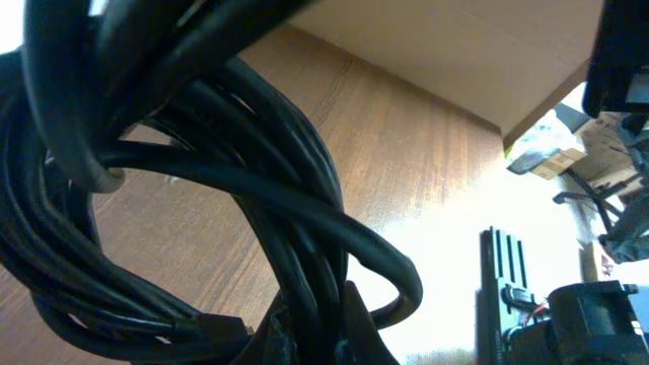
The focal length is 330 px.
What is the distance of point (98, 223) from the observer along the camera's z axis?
1.190ft

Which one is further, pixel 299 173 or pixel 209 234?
pixel 209 234

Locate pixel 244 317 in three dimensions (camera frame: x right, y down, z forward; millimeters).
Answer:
(-86, 144, 352)

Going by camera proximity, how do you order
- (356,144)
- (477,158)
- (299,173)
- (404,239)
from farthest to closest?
1. (477,158)
2. (356,144)
3. (404,239)
4. (299,173)

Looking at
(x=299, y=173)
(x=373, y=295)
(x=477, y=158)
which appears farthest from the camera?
(x=477, y=158)

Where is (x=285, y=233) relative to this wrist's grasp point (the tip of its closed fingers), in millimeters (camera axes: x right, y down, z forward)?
(-9, -21, -13)

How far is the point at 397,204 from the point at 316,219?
46.8 cm

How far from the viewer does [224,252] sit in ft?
1.273

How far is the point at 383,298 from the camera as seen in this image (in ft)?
1.372

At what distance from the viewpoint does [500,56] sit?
26.71 inches

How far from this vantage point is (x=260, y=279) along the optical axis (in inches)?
15.06

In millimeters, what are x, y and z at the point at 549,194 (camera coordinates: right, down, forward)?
(1506, 73, 2195)

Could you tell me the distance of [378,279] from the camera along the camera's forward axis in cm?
43.4

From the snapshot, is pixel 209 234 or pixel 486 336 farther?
pixel 486 336

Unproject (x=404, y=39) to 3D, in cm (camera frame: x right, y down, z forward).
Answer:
(17.4, -31.8, 72.1)

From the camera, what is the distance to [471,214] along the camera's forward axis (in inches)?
22.43

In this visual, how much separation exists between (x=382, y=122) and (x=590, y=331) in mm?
454

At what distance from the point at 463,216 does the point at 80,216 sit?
557 millimetres

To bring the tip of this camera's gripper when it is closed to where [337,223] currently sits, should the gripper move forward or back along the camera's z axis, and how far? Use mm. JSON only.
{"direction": "back", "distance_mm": 20}

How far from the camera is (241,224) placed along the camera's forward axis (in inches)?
16.43

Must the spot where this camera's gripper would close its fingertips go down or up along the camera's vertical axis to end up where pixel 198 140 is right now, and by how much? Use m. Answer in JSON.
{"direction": "up", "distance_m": 0.044}

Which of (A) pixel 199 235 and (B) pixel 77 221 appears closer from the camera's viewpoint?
(B) pixel 77 221

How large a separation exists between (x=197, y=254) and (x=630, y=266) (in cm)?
242.7

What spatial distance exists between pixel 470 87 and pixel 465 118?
6.9 centimetres

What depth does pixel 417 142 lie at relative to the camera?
0.646 metres

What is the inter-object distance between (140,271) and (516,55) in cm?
75.7

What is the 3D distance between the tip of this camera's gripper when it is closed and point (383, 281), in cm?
36.0
